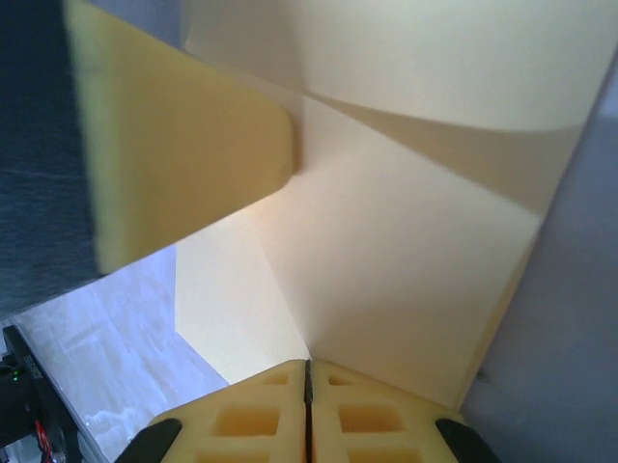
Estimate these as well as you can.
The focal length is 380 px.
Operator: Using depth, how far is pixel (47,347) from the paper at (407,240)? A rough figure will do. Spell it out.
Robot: thirty-six centimetres
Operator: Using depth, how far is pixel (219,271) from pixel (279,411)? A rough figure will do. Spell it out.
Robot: five centimetres
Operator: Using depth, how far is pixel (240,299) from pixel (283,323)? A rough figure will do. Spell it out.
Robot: two centimetres
